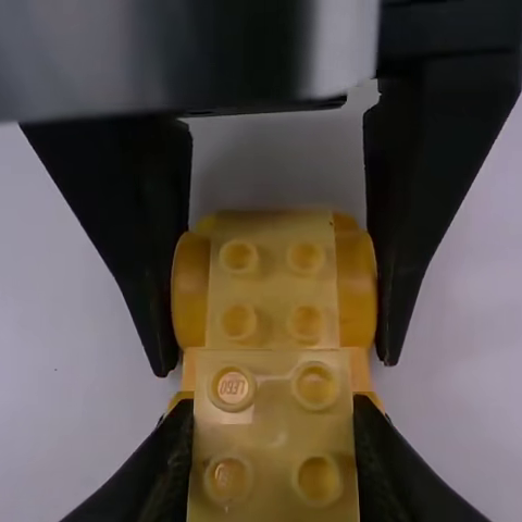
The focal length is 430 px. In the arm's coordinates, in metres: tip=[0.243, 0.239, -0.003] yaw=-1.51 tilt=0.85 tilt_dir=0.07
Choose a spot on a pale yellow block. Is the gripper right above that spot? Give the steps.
Pale yellow block: at (272, 440)
Going straight down, the gripper lands at: (276, 422)
Offset right in the picture ≈ -0.001 m
Offset up in the picture ≈ -0.004 m
Picture right, in the arm's axes = (cos(yaw), sin(yaw)) = (cos(-1.51), sin(-1.51)) = (0.061, -0.998)
Picture up, in the arm's axes = (-sin(yaw), cos(yaw)) = (0.998, 0.061)
Move = offset right * picture right + offset up * picture up = -0.001 * (0.061, -0.998) + (-0.004) * (0.998, 0.061) = (-0.004, 0.001) m
Goal = tip + move = (0.243, 0.239) + (-0.004, 0.001) = (0.239, 0.240) m
Distance to move = sqrt((-0.004)^2 + 0.001^2) = 0.004 m
Lined up (within 0.02 m)? 0.004 < 0.02, so yes
